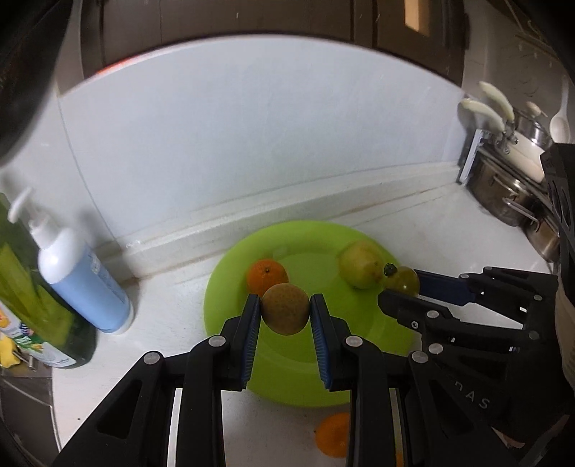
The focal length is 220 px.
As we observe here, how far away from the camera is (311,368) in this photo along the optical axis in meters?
0.172

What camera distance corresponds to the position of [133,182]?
0.187m

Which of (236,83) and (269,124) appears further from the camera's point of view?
(269,124)

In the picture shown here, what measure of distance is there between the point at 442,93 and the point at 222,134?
391 millimetres

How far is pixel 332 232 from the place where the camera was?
280 millimetres

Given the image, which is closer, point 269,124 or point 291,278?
point 269,124

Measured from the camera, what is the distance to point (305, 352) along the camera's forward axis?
18.6cm

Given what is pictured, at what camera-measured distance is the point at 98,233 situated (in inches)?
7.74

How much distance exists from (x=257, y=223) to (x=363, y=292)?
0.501 feet

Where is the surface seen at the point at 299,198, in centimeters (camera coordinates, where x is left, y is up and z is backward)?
(-1.9, 5.9, -28.6)

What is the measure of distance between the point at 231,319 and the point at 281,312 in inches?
1.03

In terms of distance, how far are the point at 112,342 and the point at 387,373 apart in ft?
0.911

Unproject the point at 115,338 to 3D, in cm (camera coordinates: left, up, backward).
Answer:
(20.1, -11.3, -18.6)

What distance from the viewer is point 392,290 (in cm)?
13.1

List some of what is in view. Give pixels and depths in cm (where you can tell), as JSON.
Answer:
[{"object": "green plate", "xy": [288, 356], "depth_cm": 18.3}, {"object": "orange", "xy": [332, 435]}, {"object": "round brown fruit", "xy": [286, 313], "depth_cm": 11.0}, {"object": "blue-and-white pump bottle", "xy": [81, 278]}]

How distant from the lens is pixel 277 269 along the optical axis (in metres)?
0.214

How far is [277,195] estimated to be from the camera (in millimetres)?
278

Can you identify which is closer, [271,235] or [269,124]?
[269,124]
